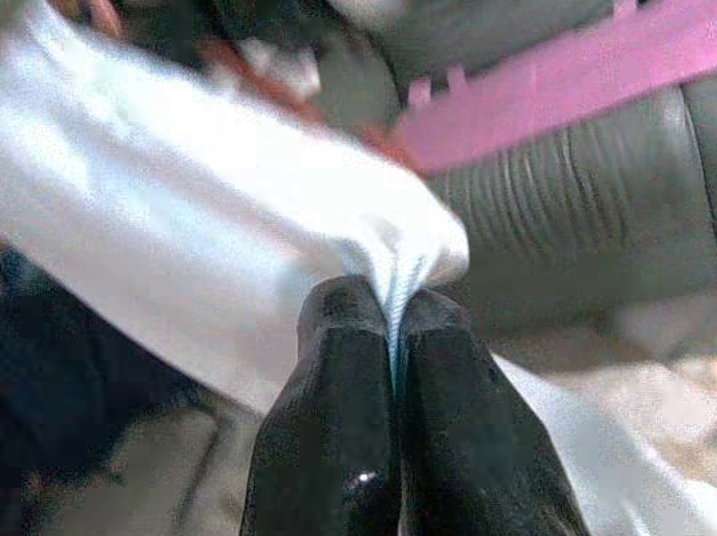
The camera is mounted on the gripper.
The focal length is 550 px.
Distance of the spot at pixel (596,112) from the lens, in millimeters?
770

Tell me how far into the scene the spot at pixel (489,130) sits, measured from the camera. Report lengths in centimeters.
88.6

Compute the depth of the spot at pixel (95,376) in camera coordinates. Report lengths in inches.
31.4

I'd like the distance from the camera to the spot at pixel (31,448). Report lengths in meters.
0.784

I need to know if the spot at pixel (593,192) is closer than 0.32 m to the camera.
No.

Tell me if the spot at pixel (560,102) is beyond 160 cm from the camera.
No.

